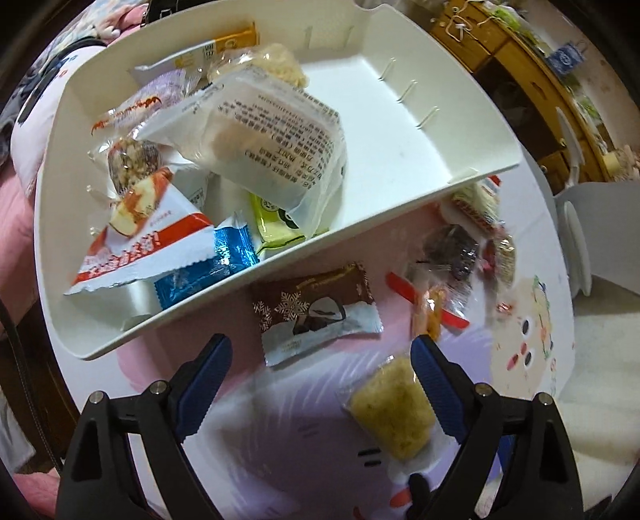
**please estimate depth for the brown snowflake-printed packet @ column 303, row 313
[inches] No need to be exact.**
6 in.

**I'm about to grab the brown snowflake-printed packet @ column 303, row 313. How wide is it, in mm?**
45 mm.

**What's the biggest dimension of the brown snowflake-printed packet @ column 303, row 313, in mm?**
80 mm.

